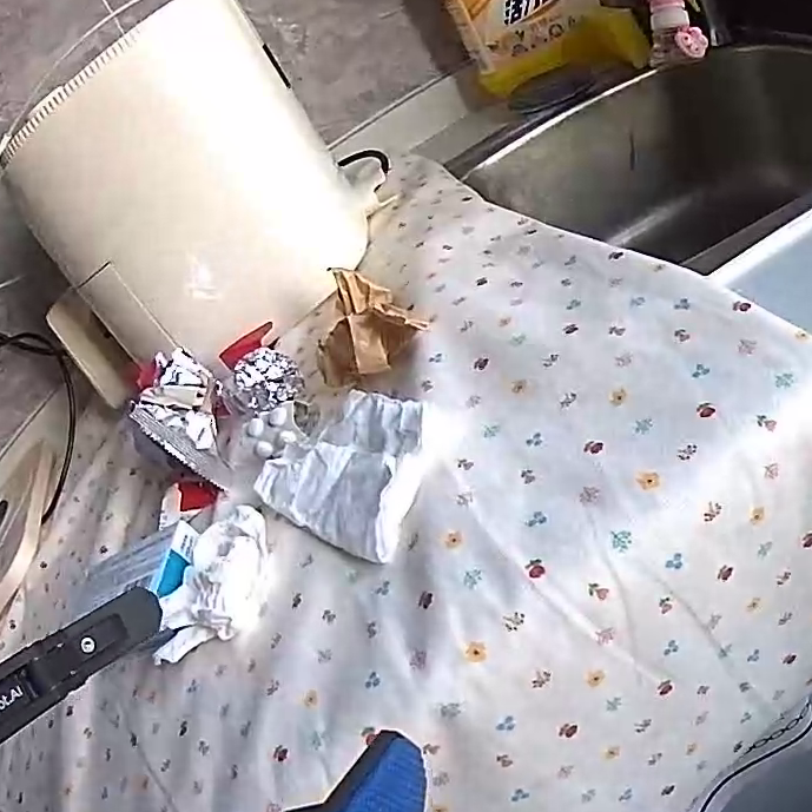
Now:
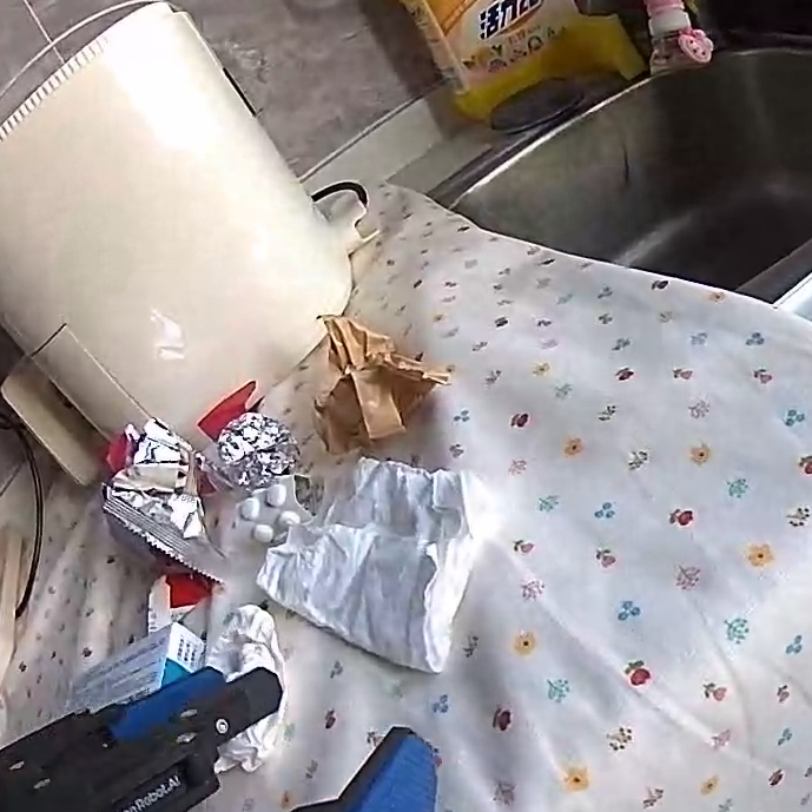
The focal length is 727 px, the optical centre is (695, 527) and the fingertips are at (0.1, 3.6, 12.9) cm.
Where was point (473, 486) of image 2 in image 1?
[433, 414]
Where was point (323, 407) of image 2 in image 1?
[324, 345]
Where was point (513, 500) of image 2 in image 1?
[464, 427]
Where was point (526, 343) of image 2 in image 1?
[497, 300]
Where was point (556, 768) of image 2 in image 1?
[460, 642]
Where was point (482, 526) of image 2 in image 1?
[435, 447]
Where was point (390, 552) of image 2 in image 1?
[361, 466]
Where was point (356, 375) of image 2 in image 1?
[353, 319]
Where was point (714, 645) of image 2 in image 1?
[601, 551]
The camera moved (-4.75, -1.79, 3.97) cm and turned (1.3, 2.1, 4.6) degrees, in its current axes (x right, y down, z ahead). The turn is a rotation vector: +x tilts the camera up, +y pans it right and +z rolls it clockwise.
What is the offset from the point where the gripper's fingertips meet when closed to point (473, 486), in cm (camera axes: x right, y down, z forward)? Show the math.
Same point in image 1: (433, 414)
Lens distortion: too large to triangulate
Estimated depth ~ 26.0 cm
Right of the camera ~ -8.2 cm
Down from the camera ~ -1.5 cm
From the fingertips = (right, down, depth) - fingertips = (-8.2, -1.5, 26.0) - (0.1, 3.6, 12.9) = (-8.3, -5.1, 13.1) cm
Would closing now pinch that exact spot? no
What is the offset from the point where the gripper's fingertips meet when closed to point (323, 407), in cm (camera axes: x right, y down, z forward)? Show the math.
Same point in image 1: (324, 345)
Lens distortion: too large to triangulate
Estimated depth ~ 30.8 cm
Right of the camera ~ -17.6 cm
Down from the camera ~ -5.7 cm
From the fingertips = (right, down, depth) - fingertips = (-17.6, -5.7, 30.8) - (0.1, 3.6, 12.9) = (-17.7, -9.3, 17.9) cm
Would closing now pinch that exact spot? no
